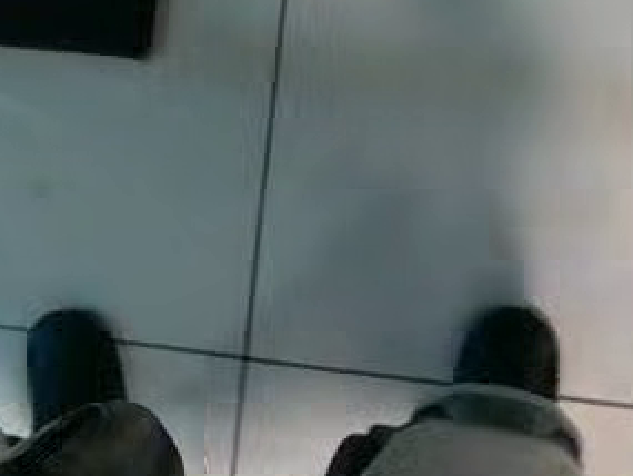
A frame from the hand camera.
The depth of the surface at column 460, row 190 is 59 cm.
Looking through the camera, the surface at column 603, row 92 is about 58 cm away.
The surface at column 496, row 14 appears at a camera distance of 59 cm.
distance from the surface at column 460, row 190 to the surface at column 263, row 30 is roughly 17 cm
